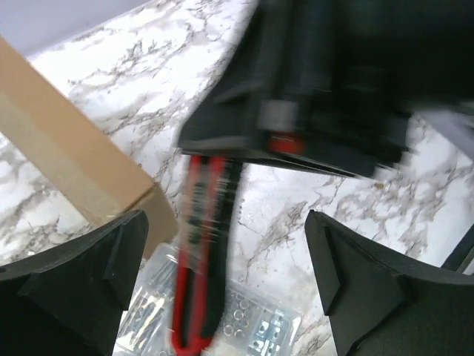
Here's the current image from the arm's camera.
[request] Assuming grippers parked at each side edge of the image and the closer one picks things up, will the left gripper pick up the box at (x=98, y=178)?
Options: yes | no
[reply] yes
[request] To push the box at (x=98, y=178) aside, should the gripper travel along the right or left part of the frame?
Options: right | left
[reply] left
